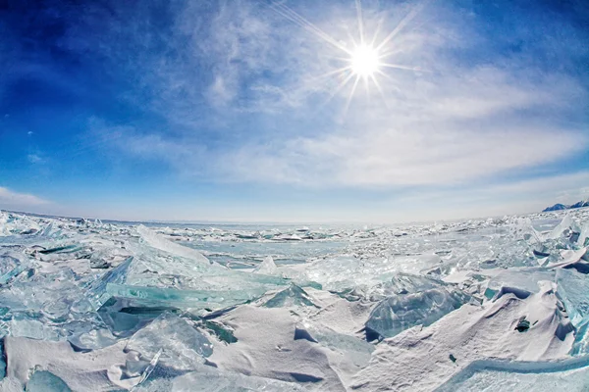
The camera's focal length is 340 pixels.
Let me know the depth of the broken ice block at (413, 310). Answer in cm. Leave out the unit. Answer: 222
